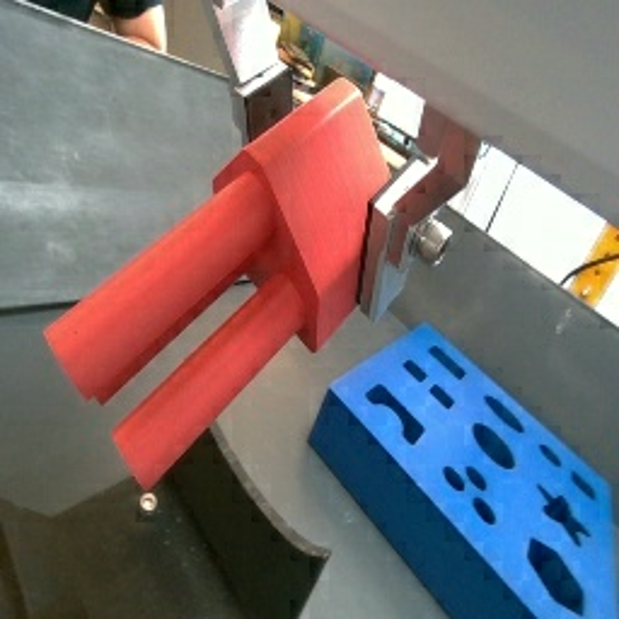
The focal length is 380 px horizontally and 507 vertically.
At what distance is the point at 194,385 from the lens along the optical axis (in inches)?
4.20

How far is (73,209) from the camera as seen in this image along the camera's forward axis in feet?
1.112

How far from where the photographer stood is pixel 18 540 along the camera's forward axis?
6.78 inches

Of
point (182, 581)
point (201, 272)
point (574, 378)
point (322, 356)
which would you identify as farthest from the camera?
point (574, 378)

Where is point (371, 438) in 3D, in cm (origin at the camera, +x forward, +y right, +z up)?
(29.7, 5.4, -7.6)

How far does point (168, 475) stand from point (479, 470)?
251 millimetres

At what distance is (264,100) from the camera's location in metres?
0.143

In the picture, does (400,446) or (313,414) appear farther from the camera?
(313,414)

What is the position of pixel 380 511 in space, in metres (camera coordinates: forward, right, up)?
(0.298, 0.062, -0.120)

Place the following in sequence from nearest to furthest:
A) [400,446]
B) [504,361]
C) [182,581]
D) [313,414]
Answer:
[182,581]
[400,446]
[313,414]
[504,361]

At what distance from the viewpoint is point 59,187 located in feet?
1.090

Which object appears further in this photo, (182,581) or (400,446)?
(400,446)

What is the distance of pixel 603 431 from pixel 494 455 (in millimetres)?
189

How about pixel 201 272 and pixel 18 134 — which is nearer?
pixel 201 272

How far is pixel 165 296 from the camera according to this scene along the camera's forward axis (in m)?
0.098

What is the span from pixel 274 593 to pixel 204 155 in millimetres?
378

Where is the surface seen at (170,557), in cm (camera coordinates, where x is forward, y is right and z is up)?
(21.8, -7.7, -10.8)

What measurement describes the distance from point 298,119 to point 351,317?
0.432m

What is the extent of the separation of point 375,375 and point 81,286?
0.902 ft

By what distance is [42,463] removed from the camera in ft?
0.763

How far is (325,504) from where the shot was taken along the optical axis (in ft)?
0.982

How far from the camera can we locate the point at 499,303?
1.708 ft

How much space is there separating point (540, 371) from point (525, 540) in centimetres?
26.4
